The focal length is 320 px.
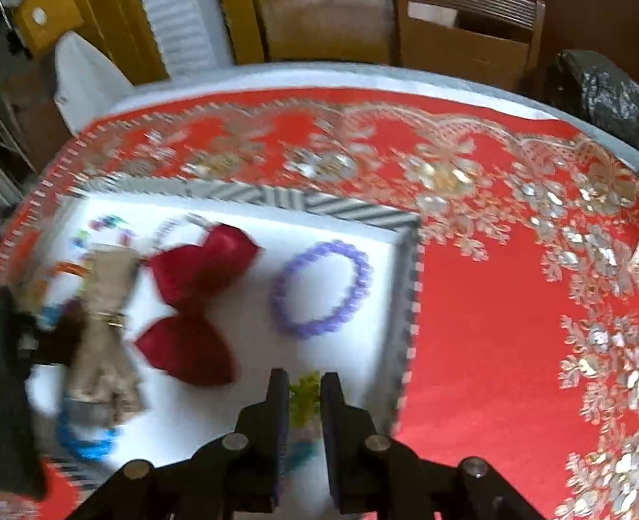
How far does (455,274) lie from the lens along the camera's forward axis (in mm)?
218

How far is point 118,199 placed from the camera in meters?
0.273

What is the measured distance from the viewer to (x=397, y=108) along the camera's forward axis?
0.347 m

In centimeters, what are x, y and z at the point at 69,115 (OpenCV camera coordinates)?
(-72.4, -46.3, 66.7)

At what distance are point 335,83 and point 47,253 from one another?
0.401 m

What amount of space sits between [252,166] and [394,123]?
6.37 inches

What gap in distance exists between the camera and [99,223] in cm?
26.6

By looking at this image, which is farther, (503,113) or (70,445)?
(503,113)

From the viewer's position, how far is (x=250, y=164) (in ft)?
0.974

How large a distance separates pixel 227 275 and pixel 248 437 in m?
0.139

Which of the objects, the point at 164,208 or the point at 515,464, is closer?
the point at 515,464

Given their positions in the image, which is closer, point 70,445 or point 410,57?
point 70,445

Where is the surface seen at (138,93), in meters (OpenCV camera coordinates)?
(-0.320, -0.316, 0.461)

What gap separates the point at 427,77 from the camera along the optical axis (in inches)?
16.01

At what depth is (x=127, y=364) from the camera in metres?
0.174

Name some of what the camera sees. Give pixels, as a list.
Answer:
- purple bracelet (322,296)
- black bag (622,102)

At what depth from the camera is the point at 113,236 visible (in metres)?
0.254

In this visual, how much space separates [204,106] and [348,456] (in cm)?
43.9
